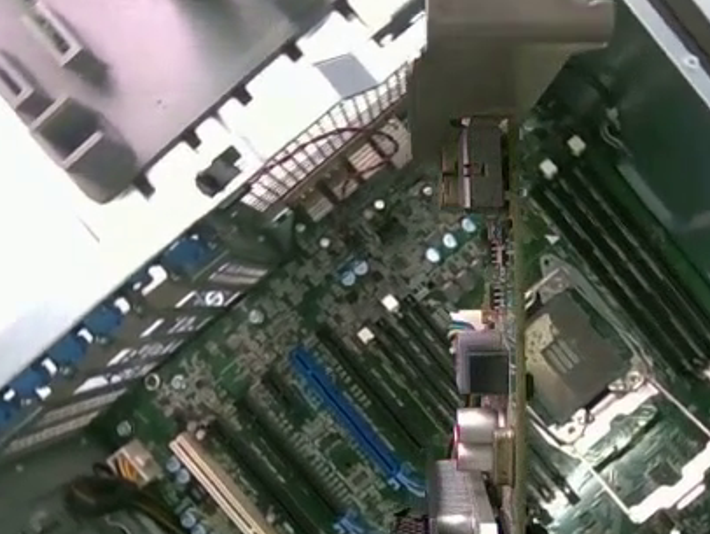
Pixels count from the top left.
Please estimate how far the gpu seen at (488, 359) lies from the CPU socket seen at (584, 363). Approx. 272 mm
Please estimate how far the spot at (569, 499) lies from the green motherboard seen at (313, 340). Approx. 172 mm
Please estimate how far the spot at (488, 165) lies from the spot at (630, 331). Approx. 291 mm
